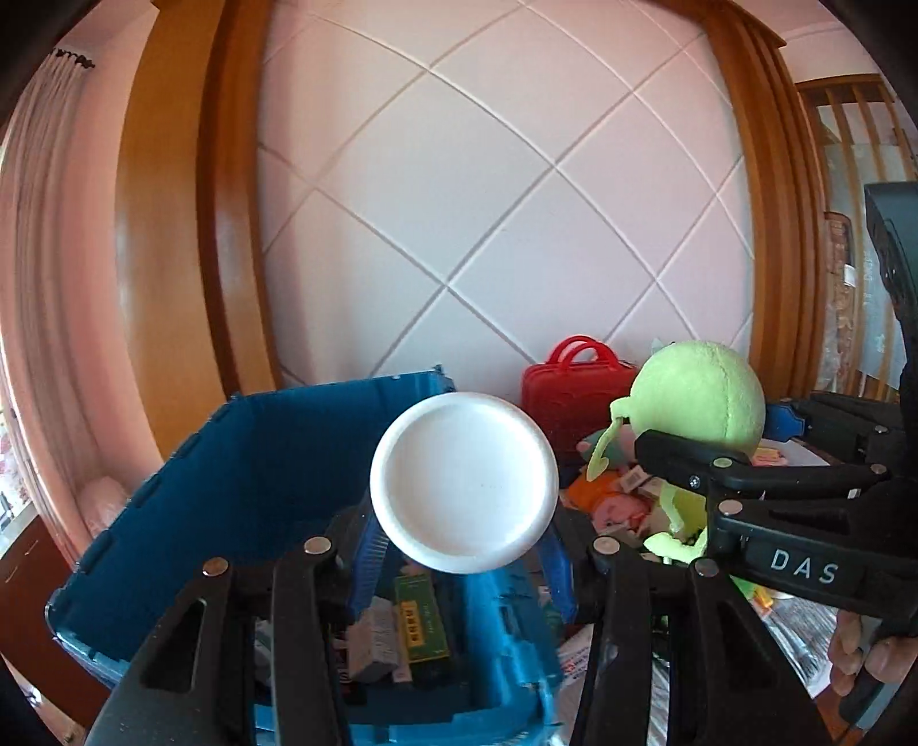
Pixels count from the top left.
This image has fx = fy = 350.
The white bottle at (463, 481) has a width of 0.05 m.
In camera coordinates, the white bottle at (463, 481) has a depth of 0.09 m.
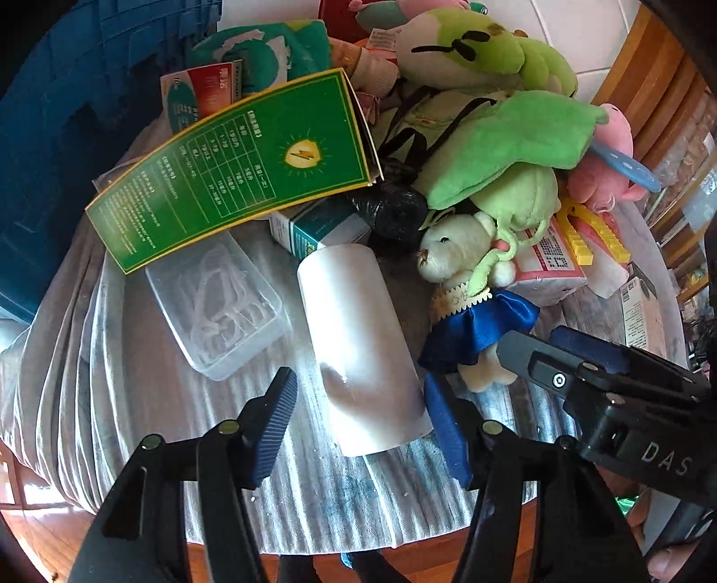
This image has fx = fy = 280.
The white roll at (359, 341) has a width of 0.04 m.
In camera coordinates, the white roll at (359, 341) has a depth of 0.11 m.
